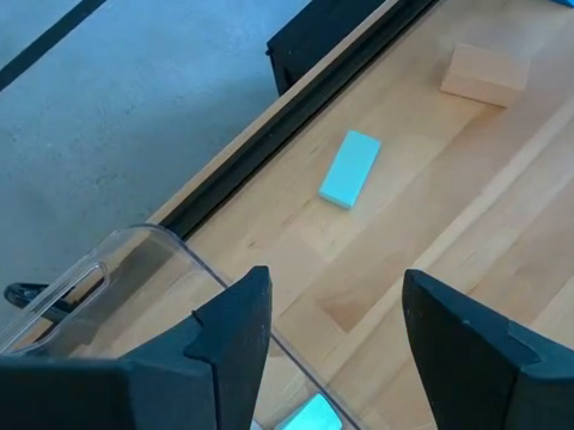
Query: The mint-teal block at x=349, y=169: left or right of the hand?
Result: I'm going with right.
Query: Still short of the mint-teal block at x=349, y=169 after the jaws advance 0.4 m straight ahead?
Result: No
